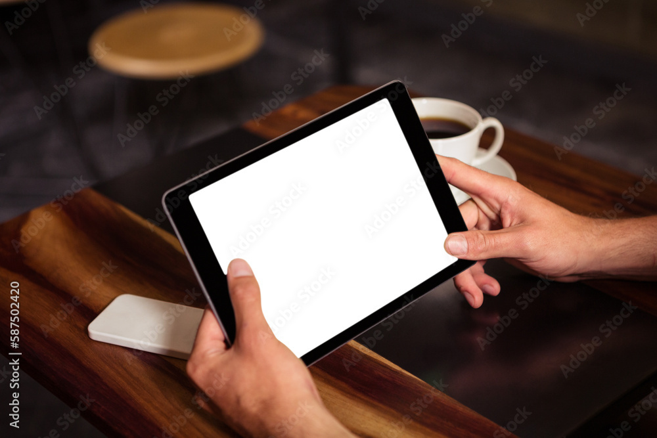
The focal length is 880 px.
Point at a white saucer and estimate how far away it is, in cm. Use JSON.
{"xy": [489, 168], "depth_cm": 101.0}
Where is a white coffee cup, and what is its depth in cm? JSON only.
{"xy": [462, 140], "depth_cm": 91.9}
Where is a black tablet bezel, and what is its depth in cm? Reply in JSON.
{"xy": [212, 264], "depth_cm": 74.6}
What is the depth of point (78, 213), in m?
0.995
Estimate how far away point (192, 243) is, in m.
0.739
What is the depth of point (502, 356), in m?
0.797
